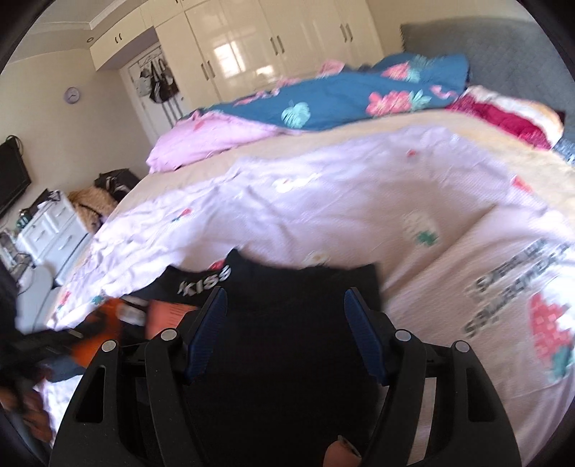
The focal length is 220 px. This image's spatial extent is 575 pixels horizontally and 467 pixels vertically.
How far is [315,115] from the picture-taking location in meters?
0.73

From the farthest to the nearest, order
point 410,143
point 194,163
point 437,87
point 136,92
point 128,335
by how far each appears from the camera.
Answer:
point 136,92 → point 194,163 → point 437,87 → point 410,143 → point 128,335

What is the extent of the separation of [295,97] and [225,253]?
713 millimetres

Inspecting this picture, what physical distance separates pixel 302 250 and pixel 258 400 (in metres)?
0.20

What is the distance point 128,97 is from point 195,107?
1.45m

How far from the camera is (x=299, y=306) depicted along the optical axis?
0.22 metres

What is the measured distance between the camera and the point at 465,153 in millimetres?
335

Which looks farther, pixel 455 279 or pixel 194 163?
pixel 194 163

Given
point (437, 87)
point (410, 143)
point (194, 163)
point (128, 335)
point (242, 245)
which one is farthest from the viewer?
point (194, 163)

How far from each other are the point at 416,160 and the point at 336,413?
0.45 metres

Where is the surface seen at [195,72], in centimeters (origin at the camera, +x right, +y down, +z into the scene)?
(-100.6, -181.8, 179.3)

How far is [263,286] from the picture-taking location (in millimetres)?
259

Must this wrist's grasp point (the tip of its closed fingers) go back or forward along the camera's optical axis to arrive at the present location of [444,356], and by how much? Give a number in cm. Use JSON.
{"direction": "back", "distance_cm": 6.9}

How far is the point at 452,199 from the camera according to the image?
0.892 feet

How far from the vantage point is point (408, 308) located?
0.19 m

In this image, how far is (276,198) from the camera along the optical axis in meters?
0.42

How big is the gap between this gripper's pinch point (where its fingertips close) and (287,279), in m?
0.13

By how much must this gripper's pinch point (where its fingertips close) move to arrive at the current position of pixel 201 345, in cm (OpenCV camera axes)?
(-3.4, 0.6, -5.5)

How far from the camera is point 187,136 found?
0.96m

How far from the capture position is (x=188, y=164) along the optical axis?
3.351ft

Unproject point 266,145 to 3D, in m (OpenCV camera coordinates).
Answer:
(-0.073, -0.347, 0.793)

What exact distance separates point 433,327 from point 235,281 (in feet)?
0.78

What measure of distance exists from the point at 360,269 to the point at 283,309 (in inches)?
3.75

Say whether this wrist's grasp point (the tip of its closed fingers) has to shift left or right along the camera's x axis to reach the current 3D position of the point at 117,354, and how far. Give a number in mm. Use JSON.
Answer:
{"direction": "left", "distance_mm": 64}

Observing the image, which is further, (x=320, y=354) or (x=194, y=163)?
(x=194, y=163)

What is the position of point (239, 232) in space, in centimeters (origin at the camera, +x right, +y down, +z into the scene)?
(-8.0, -0.6, 37.5)

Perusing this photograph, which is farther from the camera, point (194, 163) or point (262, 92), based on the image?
point (194, 163)
